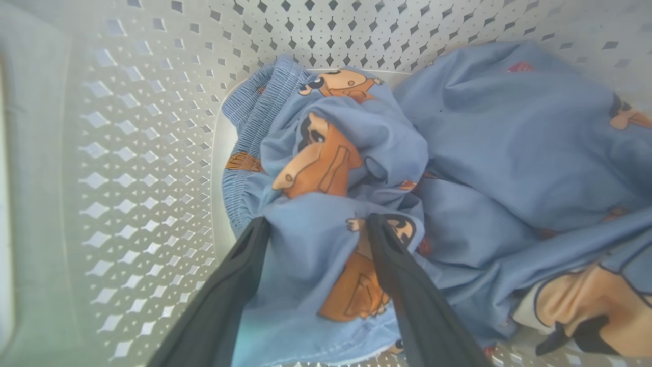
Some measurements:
Query: Say how far point column 339, row 181 is from point column 414, row 152. Answer in mm. Reply in plain English.
Result: A string stretched from point column 339, row 181 to point column 414, row 152 would measure 39mm.
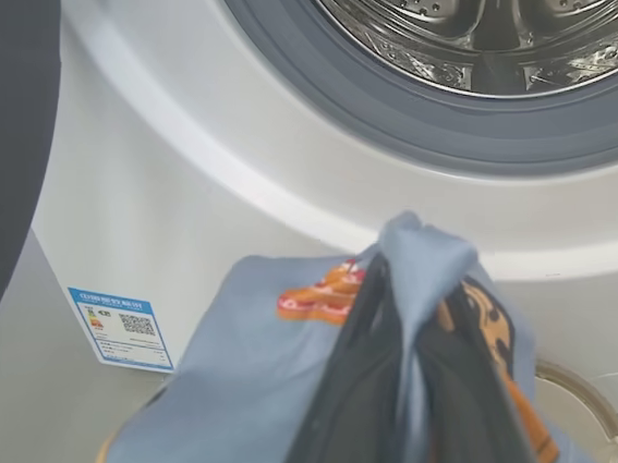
Query: Say how far point column 157, row 266 is from point column 307, row 231. Answer in mm. Reply in plain English.
Result: A string stretched from point column 157, row 266 to point column 307, row 231 would measure 116mm.
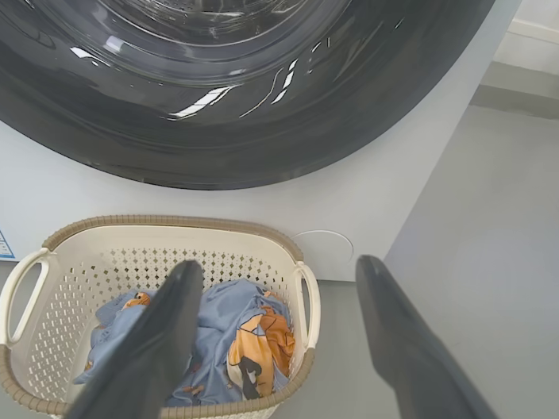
Query: Say how far point column 546, row 202 is from point column 406, row 16. Answer in mm. Reply in plain English.
Result: A string stretched from point column 546, row 202 to point column 406, row 16 would measure 769mm.
